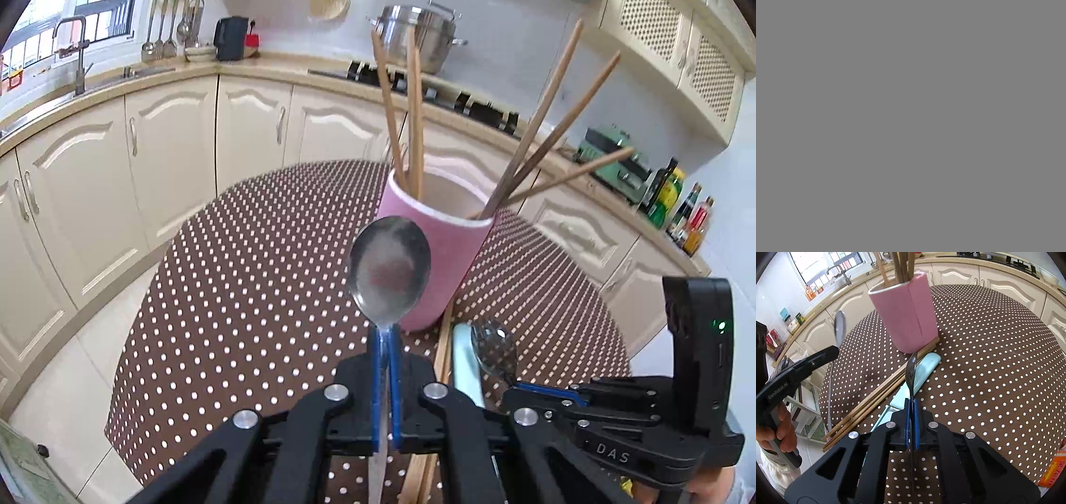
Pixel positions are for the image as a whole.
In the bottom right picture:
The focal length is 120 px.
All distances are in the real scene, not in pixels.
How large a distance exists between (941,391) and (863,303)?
1.127 m

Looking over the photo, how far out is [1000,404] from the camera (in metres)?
0.109

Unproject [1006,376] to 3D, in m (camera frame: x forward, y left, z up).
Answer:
(0.123, -0.126, -0.007)

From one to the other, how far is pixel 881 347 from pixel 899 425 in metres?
0.169

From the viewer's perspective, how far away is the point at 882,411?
0.486 ft

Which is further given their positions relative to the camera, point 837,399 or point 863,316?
point 863,316

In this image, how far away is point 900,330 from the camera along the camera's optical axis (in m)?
0.150

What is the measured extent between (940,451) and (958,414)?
7.3 centimetres

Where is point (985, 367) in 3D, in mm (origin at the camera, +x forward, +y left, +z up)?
(140, -100, 5)

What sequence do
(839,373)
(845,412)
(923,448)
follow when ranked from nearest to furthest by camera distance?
(923,448) < (845,412) < (839,373)

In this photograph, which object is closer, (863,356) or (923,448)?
(923,448)

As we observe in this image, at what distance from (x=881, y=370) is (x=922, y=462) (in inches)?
5.71

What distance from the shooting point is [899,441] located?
0.228 ft

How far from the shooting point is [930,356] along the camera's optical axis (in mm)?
167

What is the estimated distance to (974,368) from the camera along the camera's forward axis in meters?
0.145

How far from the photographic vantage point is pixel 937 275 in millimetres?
685

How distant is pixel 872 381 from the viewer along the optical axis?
18.0cm

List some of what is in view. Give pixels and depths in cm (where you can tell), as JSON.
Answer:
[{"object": "pale blue case", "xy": [924, 370], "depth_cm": 15.8}, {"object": "counter", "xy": [966, 260]}, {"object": "chopsticks", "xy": [872, 399], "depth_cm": 15.6}]
